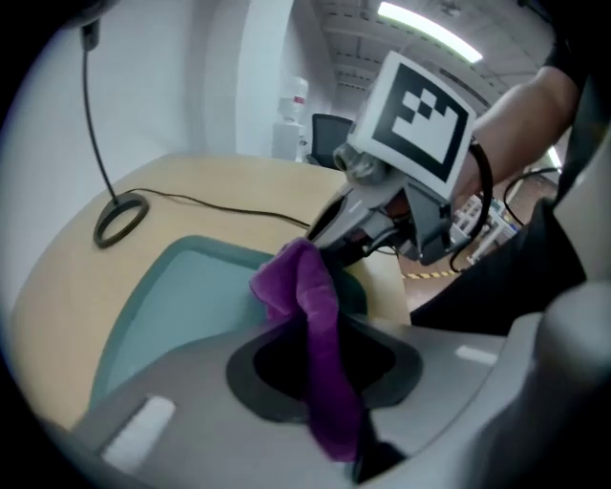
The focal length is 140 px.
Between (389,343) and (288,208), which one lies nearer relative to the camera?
(389,343)

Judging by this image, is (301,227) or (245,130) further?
(245,130)

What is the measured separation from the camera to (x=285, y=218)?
0.741 feet

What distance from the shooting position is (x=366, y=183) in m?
0.095

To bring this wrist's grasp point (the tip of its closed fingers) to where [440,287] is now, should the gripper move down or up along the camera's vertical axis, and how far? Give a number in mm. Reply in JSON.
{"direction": "down", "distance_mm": 387}

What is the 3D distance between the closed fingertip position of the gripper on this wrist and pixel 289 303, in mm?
24

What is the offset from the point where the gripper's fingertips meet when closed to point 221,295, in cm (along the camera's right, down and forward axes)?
(-9.5, -0.1, 1.4)

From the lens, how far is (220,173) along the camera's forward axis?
12.71 inches

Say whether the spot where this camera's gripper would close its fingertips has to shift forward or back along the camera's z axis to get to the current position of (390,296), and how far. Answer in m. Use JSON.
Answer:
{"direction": "forward", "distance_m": 0.037}

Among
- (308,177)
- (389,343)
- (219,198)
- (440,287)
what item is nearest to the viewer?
(389,343)

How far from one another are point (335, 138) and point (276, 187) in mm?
886

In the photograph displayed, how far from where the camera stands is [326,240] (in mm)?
120

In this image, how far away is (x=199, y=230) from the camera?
0.182 meters

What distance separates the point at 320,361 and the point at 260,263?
11.2cm

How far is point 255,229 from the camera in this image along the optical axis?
20.0 centimetres

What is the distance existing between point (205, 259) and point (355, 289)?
0.174m

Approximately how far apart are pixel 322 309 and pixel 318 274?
0.088ft

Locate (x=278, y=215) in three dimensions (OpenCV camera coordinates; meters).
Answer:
(-0.051, -0.044, 0.227)

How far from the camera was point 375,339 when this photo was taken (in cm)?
6.1

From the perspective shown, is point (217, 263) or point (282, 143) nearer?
point (217, 263)

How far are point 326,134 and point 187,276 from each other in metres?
1.111

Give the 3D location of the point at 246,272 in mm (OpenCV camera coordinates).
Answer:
(-68, 32, 146)

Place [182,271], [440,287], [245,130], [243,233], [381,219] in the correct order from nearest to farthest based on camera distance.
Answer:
[381,219] → [182,271] → [243,233] → [245,130] → [440,287]

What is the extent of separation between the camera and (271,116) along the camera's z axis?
959mm

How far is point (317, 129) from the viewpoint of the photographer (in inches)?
33.29

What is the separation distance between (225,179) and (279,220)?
8.27 inches

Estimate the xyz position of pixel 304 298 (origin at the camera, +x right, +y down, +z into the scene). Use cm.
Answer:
(-0.4, 4.2, 10.5)
